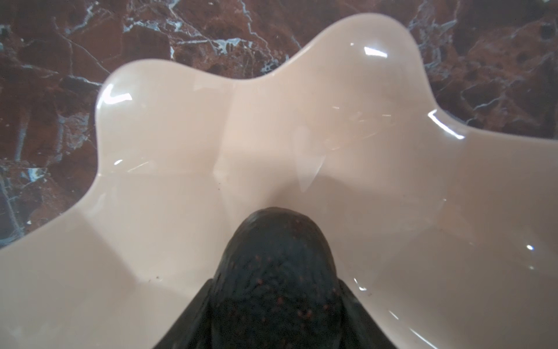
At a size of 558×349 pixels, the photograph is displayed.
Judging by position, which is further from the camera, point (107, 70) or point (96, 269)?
point (107, 70)

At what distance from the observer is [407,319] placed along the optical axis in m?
0.113

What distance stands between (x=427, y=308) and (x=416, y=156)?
8.0 centimetres

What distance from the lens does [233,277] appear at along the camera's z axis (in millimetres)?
73

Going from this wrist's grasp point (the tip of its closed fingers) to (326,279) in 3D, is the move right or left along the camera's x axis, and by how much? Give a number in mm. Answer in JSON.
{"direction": "right", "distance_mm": 22}

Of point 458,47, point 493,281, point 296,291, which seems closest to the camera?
point 296,291

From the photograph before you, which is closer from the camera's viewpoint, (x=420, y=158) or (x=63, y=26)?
(x=420, y=158)

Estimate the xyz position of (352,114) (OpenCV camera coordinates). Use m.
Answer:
(0.038, -0.027, 0.093)

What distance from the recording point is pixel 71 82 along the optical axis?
0.492 feet

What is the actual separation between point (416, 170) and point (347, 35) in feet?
0.222

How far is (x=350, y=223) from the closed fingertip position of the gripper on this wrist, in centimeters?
6.0

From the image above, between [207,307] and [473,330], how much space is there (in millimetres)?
129

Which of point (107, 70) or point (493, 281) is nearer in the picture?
point (493, 281)

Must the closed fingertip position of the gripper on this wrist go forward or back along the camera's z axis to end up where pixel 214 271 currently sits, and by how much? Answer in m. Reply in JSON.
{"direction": "forward", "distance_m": 0.026}

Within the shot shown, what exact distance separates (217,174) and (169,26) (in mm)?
123

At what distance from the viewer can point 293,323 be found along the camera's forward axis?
6.7 centimetres

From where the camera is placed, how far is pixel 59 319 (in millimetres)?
84

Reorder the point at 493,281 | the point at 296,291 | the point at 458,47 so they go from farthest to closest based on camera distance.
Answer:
the point at 458,47, the point at 493,281, the point at 296,291

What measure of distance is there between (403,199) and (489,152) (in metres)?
0.037

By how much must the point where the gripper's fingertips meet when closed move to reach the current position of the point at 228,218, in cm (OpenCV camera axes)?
(-2.5, -2.6, 2.6)

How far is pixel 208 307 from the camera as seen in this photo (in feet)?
0.253

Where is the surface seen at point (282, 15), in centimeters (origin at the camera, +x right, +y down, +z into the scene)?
(0.8, -11.3, 14.7)

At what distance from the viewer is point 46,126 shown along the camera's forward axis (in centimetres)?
14.8

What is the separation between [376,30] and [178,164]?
100 millimetres

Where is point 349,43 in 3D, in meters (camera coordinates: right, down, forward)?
(0.031, -0.048, 0.077)

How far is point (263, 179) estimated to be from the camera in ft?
0.375

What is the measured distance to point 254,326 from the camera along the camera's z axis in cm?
6.7
